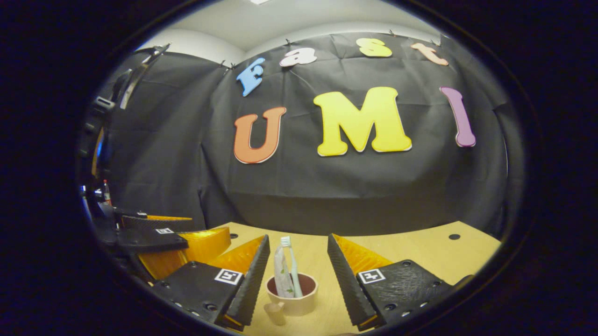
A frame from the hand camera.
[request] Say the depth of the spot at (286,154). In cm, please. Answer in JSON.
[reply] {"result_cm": 65.0}
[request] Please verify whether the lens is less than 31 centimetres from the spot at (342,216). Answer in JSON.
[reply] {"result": false}
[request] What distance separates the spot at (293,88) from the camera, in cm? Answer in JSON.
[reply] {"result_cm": 69.9}
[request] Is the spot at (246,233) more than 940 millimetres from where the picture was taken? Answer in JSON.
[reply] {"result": false}
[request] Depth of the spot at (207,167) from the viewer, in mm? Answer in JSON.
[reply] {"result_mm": 861}
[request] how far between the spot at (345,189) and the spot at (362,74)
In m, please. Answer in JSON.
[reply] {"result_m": 0.624}
